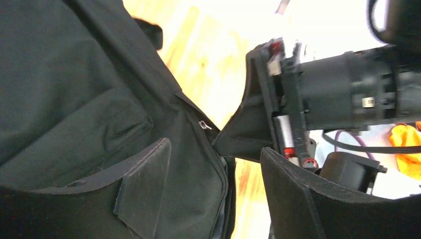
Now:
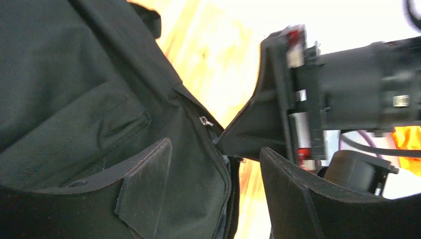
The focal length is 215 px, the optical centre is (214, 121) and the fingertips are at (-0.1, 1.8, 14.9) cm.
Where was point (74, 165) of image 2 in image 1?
[81, 166]
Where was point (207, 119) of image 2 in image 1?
[206, 123]
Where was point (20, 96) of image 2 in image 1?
[34, 103]
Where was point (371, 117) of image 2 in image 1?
[345, 117]
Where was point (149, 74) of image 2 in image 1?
[151, 84]
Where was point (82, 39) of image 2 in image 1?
[90, 50]
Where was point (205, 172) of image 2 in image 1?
[204, 173]
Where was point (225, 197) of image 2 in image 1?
[222, 196]
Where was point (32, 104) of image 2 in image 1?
[45, 110]
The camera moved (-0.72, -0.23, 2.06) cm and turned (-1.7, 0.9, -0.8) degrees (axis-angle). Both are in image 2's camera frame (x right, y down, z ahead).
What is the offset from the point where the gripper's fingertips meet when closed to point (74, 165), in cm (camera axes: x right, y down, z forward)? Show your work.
Same point in image 1: (81, 166)
Lens distortion: small
Without the rotation = (81, 166) rotated by (1.7, -0.9, 0.8) degrees = (76, 158)
Disparity in y = 158 - 165 = -7 px, too small to triangulate
Depth ≈ 18.5 cm
Right of the camera ≈ -12.2 cm
Down from the camera ≈ 3.8 cm
Offset = (right, down, depth) - fingertips = (-12.2, 3.8, 18.5) - (-0.1, 1.8, 14.9) = (-12.1, 2.0, 3.6) cm
Would the fingertips close on that exact spot? no
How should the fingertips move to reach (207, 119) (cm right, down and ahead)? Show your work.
Same point in image 1: (206, 123)
Lens distortion: small
Without the rotation = (206, 123) rotated by (1.7, -0.9, 0.8) degrees = (203, 116)
Disparity in x = 203 - 207 = -4 px, too small to triangulate
Depth ≈ 22.6 cm
Right of the camera = (x - centre x) * depth / focal length = (207 - 214) * 22.6 / 215 = -0.7 cm
Down from the camera = (y - centre y) * depth / focal length = (119 - 121) * 22.6 / 215 = -0.2 cm
Offset = (right, down, depth) - fingertips = (-0.7, -0.2, 22.6) - (-0.1, 1.8, 14.9) = (-0.6, -2.0, 7.7) cm
Would the fingertips close on that exact spot? no
